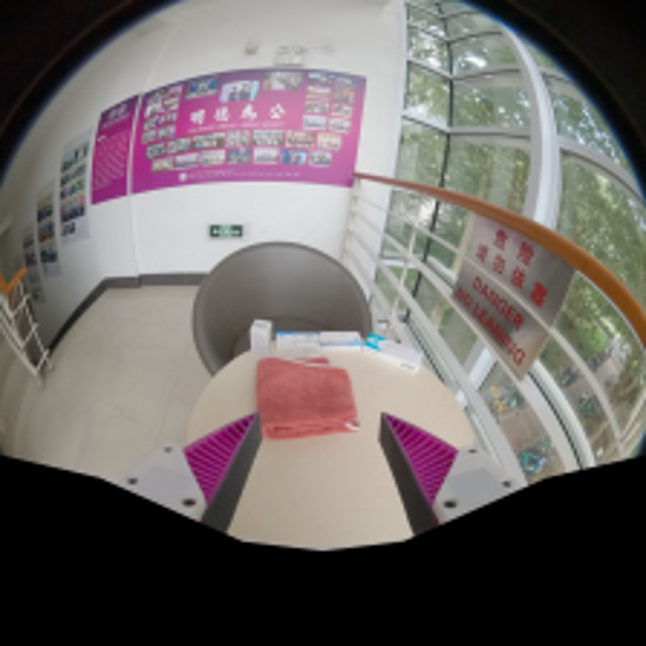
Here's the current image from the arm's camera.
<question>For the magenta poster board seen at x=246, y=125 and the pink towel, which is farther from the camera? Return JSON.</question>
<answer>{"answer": "magenta poster board"}</answer>
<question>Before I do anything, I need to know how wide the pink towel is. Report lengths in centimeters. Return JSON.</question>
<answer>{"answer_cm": 18}</answer>
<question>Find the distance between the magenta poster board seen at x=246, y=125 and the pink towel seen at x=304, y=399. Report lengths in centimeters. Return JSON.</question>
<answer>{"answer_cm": 224}</answer>
